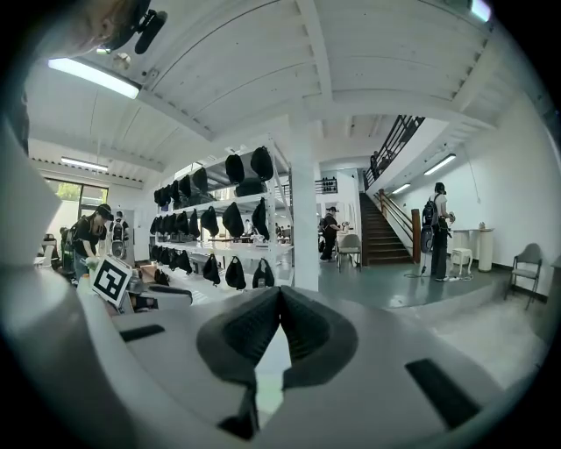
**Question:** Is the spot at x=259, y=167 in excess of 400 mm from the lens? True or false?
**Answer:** true

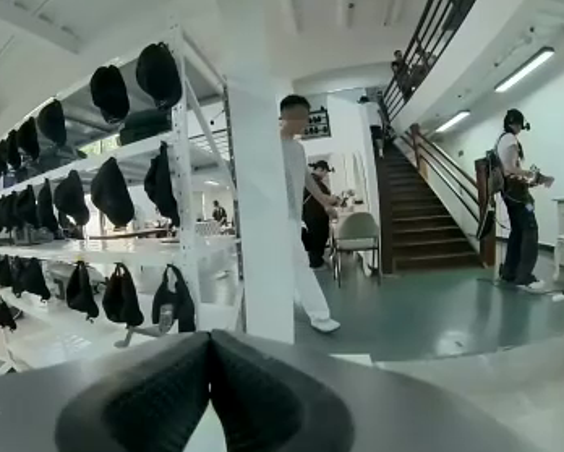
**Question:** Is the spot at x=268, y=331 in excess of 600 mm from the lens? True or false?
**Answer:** true

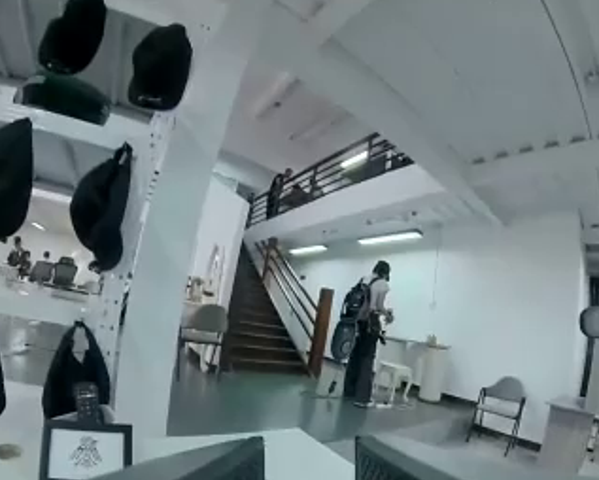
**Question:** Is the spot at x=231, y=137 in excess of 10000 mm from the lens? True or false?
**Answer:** false

